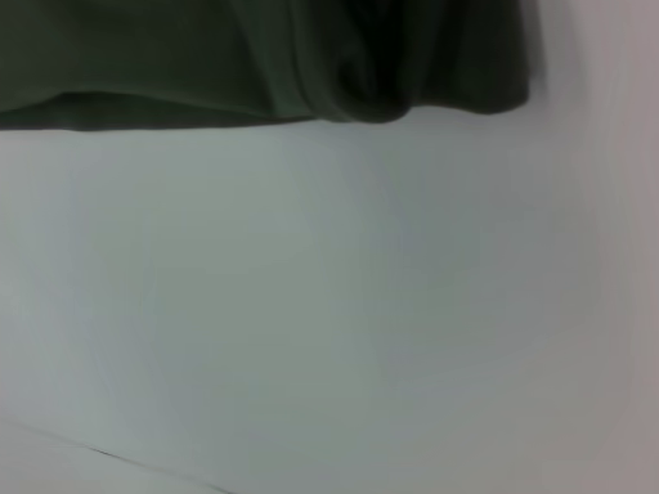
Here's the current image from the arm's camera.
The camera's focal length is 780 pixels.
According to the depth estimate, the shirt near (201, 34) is 24.2 cm from the camera.
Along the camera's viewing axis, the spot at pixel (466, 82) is 20.6 cm out.
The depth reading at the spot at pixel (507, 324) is 25.8 cm.
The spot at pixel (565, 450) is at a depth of 27.6 cm.
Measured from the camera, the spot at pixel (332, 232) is 28.0 cm away.
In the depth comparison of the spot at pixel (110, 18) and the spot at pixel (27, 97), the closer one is the spot at pixel (110, 18).
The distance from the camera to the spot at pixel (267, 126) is 26.9 cm.
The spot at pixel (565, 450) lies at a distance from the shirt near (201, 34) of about 18.7 cm.
